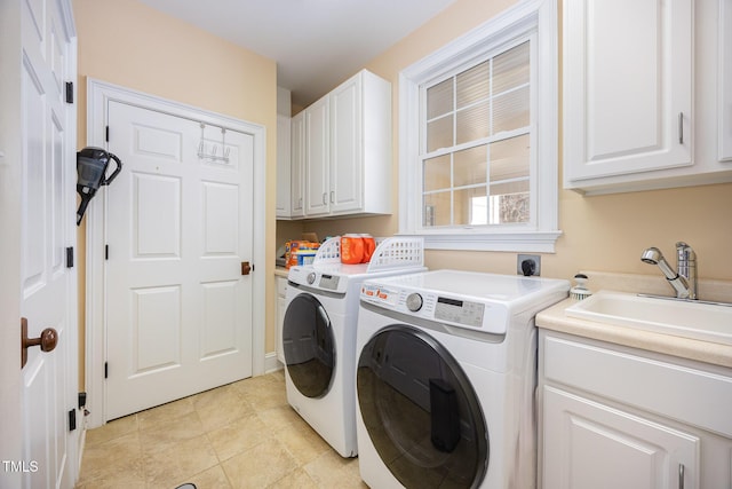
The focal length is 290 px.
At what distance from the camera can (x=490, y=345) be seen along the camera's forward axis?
88cm

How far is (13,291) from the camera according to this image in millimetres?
628

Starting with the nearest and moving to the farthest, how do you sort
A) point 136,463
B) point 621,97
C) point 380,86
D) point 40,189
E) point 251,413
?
point 40,189
point 621,97
point 136,463
point 251,413
point 380,86

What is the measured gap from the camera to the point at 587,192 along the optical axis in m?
1.41

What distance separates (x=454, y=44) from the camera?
1923mm

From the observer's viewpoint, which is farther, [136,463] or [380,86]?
[380,86]

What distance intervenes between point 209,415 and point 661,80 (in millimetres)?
2807

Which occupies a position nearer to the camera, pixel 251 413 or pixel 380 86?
pixel 251 413

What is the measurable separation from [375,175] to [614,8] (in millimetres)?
1530

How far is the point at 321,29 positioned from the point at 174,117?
4.15 ft

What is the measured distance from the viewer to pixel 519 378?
944 millimetres

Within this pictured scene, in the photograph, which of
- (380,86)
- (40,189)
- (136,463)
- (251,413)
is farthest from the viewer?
(380,86)

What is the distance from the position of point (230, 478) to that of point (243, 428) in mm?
378

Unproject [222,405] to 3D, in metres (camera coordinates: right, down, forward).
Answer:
(-1.00, 1.12, 2.01)

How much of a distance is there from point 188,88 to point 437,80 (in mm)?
1844

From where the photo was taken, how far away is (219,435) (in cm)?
169

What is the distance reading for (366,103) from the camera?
87.7 inches

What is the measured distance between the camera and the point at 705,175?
106 centimetres

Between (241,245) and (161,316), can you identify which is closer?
(161,316)

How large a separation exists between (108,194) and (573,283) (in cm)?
274

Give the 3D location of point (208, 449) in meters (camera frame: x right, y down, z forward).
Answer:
(-0.86, 1.12, 1.59)

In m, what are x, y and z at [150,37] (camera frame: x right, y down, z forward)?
(-1.47, -1.41, 1.98)

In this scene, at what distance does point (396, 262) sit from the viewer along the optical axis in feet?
6.03
